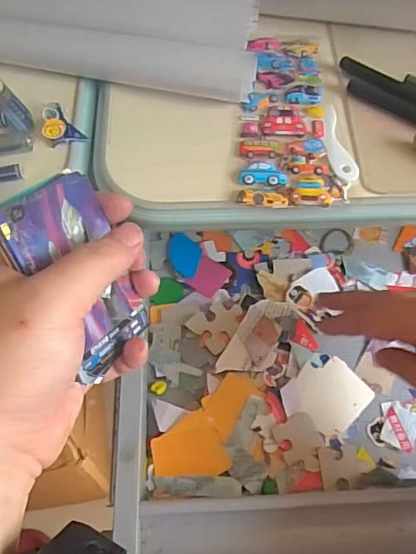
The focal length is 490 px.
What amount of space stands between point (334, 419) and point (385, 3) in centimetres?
30.0

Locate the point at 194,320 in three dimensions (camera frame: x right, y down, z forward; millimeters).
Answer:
(-10, 35, 391)

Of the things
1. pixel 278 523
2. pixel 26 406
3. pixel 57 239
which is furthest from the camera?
pixel 278 523

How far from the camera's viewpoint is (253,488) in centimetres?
33.7

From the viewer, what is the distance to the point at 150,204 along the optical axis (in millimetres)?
302

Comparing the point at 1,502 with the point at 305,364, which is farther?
the point at 305,364

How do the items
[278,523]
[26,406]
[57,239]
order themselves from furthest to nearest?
[278,523] → [57,239] → [26,406]

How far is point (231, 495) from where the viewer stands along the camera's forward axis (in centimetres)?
33.6

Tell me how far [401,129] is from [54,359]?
10.54 inches

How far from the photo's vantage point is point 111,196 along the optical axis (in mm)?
245

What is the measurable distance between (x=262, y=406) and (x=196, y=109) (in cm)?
21.8

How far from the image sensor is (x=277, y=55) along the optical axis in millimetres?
359

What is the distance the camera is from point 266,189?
0.30 m

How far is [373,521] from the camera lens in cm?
31.9

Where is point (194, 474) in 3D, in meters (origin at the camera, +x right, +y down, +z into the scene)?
(-0.009, 0.138, 0.341)

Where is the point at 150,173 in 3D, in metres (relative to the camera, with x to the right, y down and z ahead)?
(-0.037, -0.066, 0.315)

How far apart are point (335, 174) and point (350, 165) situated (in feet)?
0.04

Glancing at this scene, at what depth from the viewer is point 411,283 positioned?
16.60 inches

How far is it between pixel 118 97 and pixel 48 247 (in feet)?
0.57

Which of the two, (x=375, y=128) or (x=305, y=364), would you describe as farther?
(x=305, y=364)

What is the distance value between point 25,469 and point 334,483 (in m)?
0.23

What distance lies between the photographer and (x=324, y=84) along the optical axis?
34.6 centimetres

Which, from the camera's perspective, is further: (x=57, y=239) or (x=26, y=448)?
(x=57, y=239)
